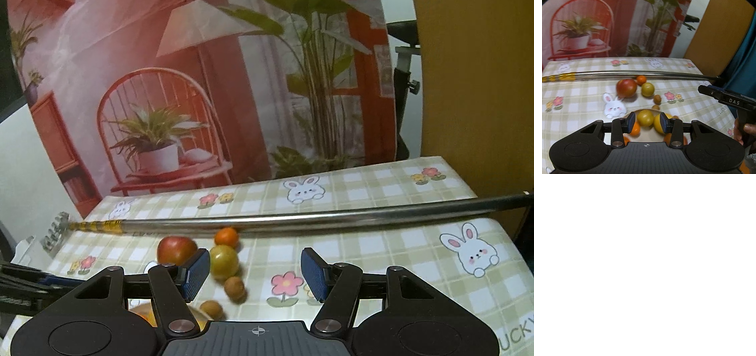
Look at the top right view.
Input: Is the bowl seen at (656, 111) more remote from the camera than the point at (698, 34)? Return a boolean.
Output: False
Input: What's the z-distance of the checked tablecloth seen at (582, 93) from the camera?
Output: 28.3 cm
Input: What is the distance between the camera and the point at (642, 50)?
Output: 69.6 cm
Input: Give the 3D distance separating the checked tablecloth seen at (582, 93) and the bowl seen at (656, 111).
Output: 25.2 cm
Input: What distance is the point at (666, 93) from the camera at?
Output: 38.1 cm
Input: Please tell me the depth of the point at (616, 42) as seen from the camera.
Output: 58.2 cm
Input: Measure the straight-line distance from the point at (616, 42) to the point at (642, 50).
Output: 20.5 cm
